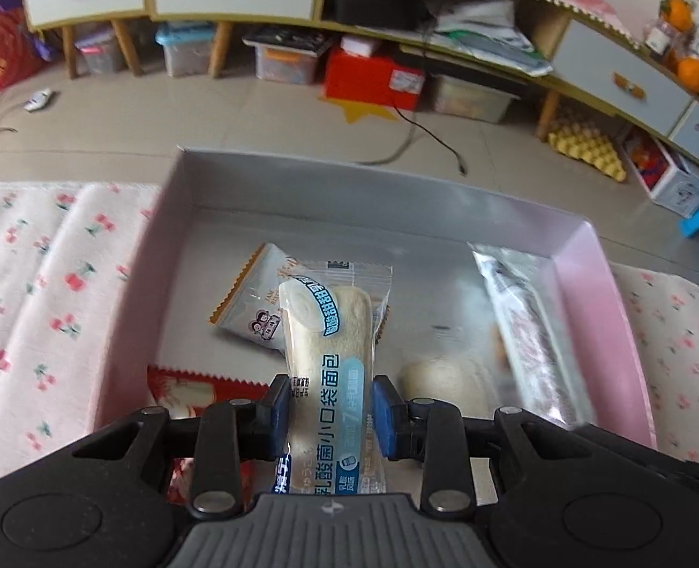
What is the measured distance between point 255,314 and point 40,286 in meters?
0.127

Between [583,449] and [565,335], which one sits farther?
[565,335]

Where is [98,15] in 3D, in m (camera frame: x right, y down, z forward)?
(-0.579, -0.641, 0.638)

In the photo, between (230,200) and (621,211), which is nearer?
(230,200)

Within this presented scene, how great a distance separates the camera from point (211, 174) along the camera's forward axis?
0.620 ft

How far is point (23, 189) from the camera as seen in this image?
203mm

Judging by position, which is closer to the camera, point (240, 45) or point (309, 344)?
point (309, 344)

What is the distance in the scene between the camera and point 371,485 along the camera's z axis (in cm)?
12.6

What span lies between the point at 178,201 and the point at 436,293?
0.145 m

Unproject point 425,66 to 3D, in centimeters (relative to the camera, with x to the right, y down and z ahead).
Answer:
(17.5, -48.7, 79.2)

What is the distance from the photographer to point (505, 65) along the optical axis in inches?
28.56

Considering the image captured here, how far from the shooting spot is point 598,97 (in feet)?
2.551

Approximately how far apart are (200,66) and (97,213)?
0.840 metres

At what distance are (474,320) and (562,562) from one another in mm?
178

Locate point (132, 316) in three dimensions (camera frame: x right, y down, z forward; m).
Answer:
(-0.083, 0.012, 0.137)

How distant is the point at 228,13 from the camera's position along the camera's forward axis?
687mm

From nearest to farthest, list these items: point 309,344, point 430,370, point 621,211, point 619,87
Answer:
point 309,344 < point 430,370 < point 619,87 < point 621,211

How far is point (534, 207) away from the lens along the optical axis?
0.218 metres

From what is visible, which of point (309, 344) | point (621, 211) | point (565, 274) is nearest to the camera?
point (309, 344)

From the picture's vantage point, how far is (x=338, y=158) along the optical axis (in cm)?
75.9

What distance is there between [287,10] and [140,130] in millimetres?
406

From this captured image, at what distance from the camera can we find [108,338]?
0.396 ft

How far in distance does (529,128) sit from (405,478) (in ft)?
3.580
